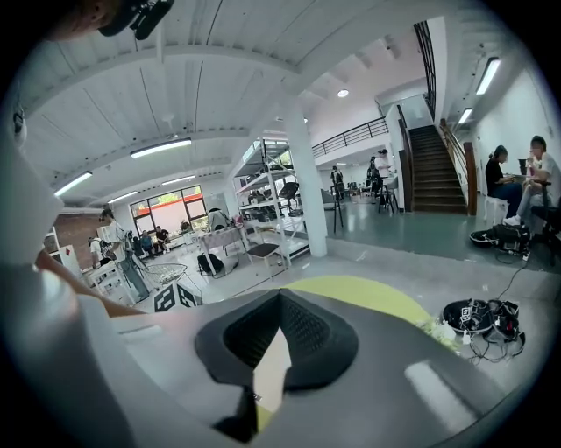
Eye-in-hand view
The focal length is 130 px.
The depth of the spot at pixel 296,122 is 63 inches.
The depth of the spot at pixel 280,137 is 249 inches.
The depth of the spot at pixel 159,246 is 152 inches.
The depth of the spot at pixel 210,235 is 81 inches.
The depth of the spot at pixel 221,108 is 66 inches.
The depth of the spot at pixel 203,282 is 76 inches.
